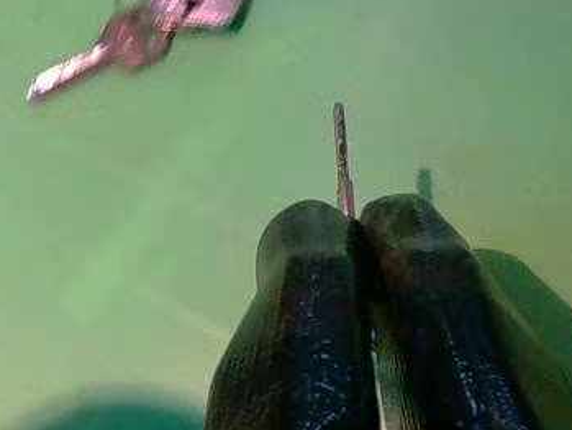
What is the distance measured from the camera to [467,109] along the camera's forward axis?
135 millimetres

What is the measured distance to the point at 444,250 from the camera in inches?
3.03

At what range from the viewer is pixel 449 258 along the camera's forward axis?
0.245ft

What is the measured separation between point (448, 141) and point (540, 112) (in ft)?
0.064

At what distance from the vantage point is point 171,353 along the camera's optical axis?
132mm

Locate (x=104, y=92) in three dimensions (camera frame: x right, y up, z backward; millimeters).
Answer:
(-44, 30, -160)

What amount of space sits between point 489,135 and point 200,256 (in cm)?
6.4

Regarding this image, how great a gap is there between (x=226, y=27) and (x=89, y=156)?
0.148ft

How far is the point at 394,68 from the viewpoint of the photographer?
0.143 m

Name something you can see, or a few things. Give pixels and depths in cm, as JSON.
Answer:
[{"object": "keys", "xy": [169, 0], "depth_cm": 16.4}]

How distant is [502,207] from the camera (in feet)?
0.413

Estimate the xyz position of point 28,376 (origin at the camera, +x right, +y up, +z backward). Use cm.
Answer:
(-5.3, -3.3, -13.8)

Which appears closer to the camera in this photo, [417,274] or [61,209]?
[417,274]

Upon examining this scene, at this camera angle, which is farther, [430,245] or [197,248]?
[197,248]

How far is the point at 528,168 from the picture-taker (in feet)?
0.419

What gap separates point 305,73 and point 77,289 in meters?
0.069

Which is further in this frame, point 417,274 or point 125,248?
point 125,248

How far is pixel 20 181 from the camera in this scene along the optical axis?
15.7 cm
